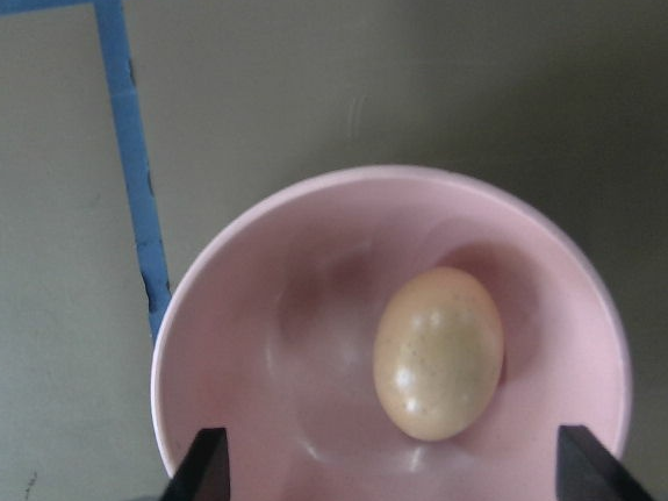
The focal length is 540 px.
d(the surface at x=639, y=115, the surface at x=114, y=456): 23.8 centimetres
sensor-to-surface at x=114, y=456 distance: 22.1 centimetres
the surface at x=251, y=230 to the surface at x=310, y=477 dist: 9.8 centimetres
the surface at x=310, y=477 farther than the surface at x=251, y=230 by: 4.5 centimetres
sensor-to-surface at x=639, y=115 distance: 18.4 centimetres
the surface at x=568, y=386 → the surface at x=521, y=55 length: 11.2 centimetres
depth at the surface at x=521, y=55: 18.3 centimetres
